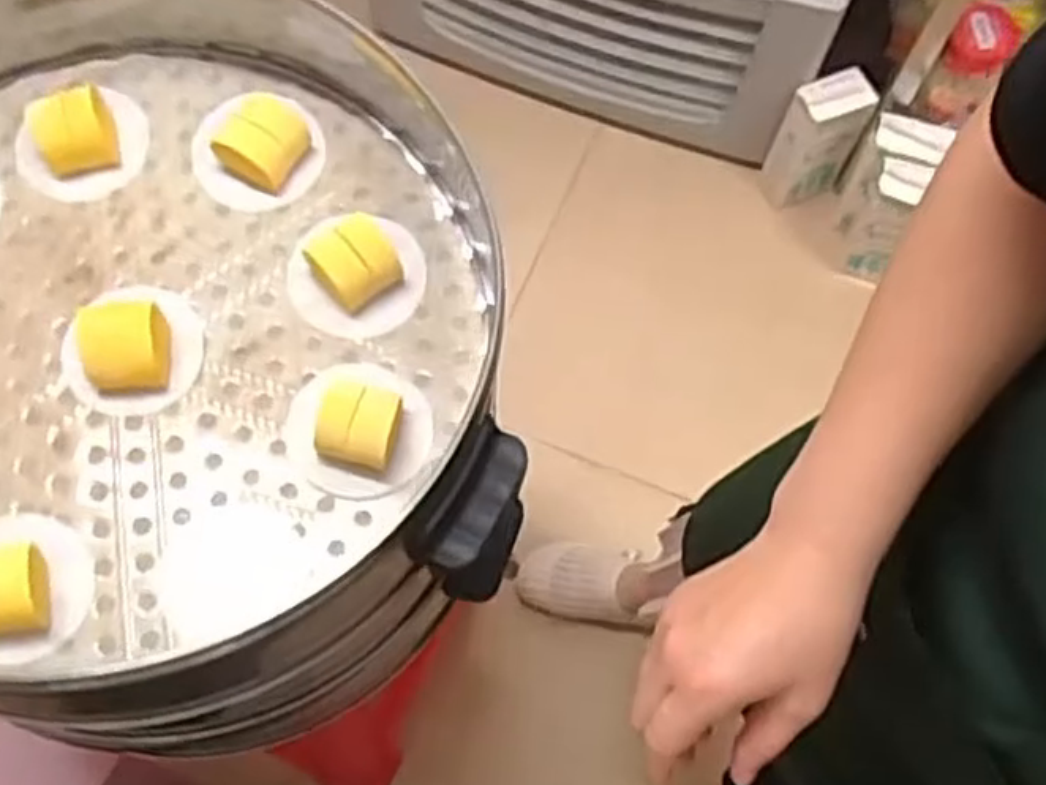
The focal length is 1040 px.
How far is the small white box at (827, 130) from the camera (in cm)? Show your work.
Opposite edges: (854, 67), (778, 207)
True size ≈ 22.9 cm
Apparent size = √((854 - 778)² + (207 - 67)²) = 159 px
Distance = focal length × true size / apparent size = 1040 × 22.9 / 159 = 149.8 cm
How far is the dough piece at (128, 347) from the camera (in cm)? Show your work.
Opposite edges: (118, 297), (118, 397)
True size ≈ 6.7 cm
Apparent size = 397 - 297 = 100 px
Distance = focal length × true size / apparent size = 1040 × 6.7 / 100 = 69.7 cm
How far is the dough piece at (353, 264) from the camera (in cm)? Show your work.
Opposite edges: (329, 221), (381, 301)
True size ≈ 6.6 cm
Apparent size = √((381 - 329)² + (301 - 221)²) = 95 px
Distance = focal length × true size / apparent size = 1040 × 6.6 / 95 = 72.3 cm
